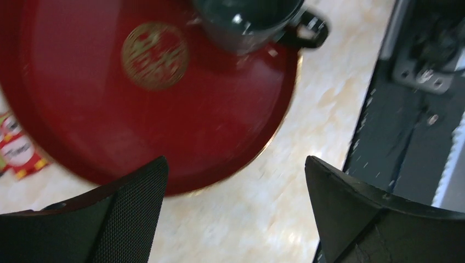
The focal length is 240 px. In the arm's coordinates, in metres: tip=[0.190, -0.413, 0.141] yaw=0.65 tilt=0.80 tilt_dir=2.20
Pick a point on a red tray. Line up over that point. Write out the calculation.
Red tray: pixel (126, 93)
Going straight down, the gripper lands at: (234, 140)
Gap right in the image ≈ -0.117 m
Gap up in the image ≈ 0.053 m
Image right, in the arm's axes = (cos(yaw), sin(yaw)) = (cos(0.65), sin(0.65)) = (0.796, 0.605)
Image up, in the arm's axes = (-sin(yaw), cos(yaw)) = (-0.605, 0.796)
Move = gap right × image right + gap up × image up = -0.117 × (0.796, 0.605) + 0.053 × (-0.605, 0.796) = (-0.125, -0.029) m
Target = tip + move = (0.190, -0.413) + (-0.125, -0.029) = (0.065, -0.442) m
Distance to move = √((-0.125)² + (-0.029)²) = 0.128 m
Lined up before the move (within 0.02 m)? 0.128 ≥ 0.02, so no
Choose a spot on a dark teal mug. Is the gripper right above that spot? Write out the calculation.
Dark teal mug: pixel (243, 23)
Going straight down, the gripper lands at: (234, 140)
Gap right in the image ≈ 0.006 m
Gap up in the image ≈ 0.097 m
Image right, in the arm's axes = (cos(yaw), sin(yaw)) = (cos(0.65), sin(0.65)) = (0.796, 0.605)
Image up, in the arm's axes = (-sin(yaw), cos(yaw)) = (-0.605, 0.796)
Move = gap right × image right + gap up × image up = 0.006 × (0.796, 0.605) + 0.097 × (-0.605, 0.796) = (-0.054, 0.081) m
Target = tip + move = (0.190, -0.413) + (-0.054, 0.081) = (0.136, -0.332) m
Distance to move = √((-0.054)² + 0.081²) = 0.097 m
Lined up (within 0.02 m)? 0.097 ≥ 0.02, so no
